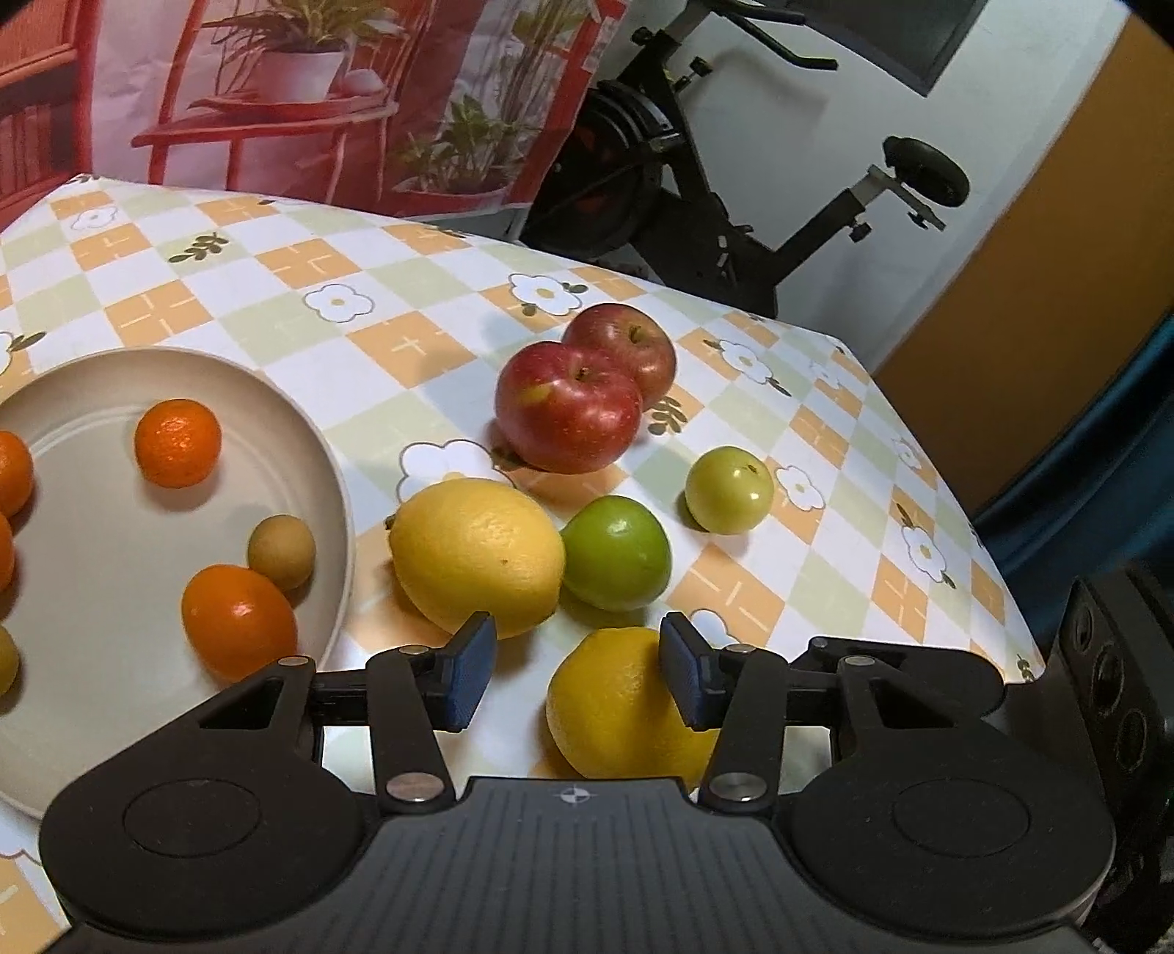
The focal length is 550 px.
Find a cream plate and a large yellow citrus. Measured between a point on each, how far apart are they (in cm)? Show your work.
Cream plate: pixel (111, 548), depth ≈ 15.1 cm
Large yellow citrus: pixel (470, 544), depth ≈ 16.7 cm
Offset in the image plane ≈ 14.2 cm
Depth offset = 16.7 - 15.1 = 1.6 cm
Straight-line distance = sqrt(offset in the image plane^2 + depth offset^2) = sqrt(14.2^2 + 1.6^2) = 14.3 cm
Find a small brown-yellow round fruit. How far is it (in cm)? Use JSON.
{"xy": [283, 541], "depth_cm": 16.4}
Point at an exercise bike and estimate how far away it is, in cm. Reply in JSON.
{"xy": [601, 200], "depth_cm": 123.0}
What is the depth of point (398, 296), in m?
0.317
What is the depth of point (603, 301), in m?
0.413
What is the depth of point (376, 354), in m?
0.277
